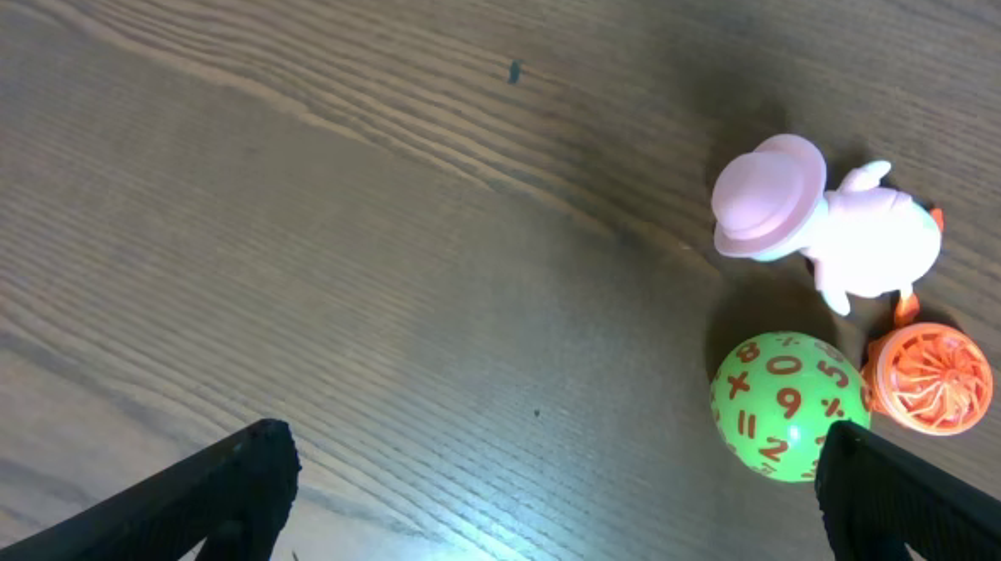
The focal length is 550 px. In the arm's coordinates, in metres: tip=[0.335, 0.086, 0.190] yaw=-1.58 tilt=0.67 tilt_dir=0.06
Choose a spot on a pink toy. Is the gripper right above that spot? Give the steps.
Pink toy: pixel (866, 233)
Spot straight below the gripper: (562, 401)
Gap right in the image ≈ 0.143 m
Gap up in the image ≈ 0.080 m
Image right, in the arm's axes = (cos(yaw), sin(yaw)) = (cos(-1.58), sin(-1.58)) = (-0.009, -1.000)
Image up, in the arm's axes = (-sin(yaw), cos(yaw)) = (1.000, -0.009)
Move = gap right × image right + gap up × image up = 0.143 × (-0.009, -1.000) + 0.080 × (1.000, -0.009) = (0.079, -0.144) m
Target = tip + move = (0.335, 0.086) + (0.079, -0.144) = (0.414, -0.058) m
Distance to move = √(0.079² + (-0.144)²) = 0.164 m
Lined up (within 0.02 m)? 0.164 ≥ 0.02, so no
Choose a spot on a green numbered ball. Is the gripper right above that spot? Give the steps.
Green numbered ball: pixel (786, 383)
Spot straight below the gripper: (562, 401)
Gap right in the image ≈ 0.093 m
Gap up in the image ≈ 0.011 m
Image right, in the arm's axes = (cos(yaw), sin(yaw)) = (cos(-1.58), sin(-1.58)) = (-0.009, -1.000)
Image up, in the arm's axes = (-sin(yaw), cos(yaw)) = (1.000, -0.009)
Move = gap right × image right + gap up × image up = 0.093 × (-0.009, -1.000) + 0.011 × (1.000, -0.009) = (0.010, -0.093) m
Target = tip + move = (0.335, 0.086) + (0.010, -0.093) = (0.345, -0.007) m
Distance to move = √(0.010² + (-0.093)²) = 0.094 m
Lined up (within 0.02 m)? 0.094 ≥ 0.02, so no
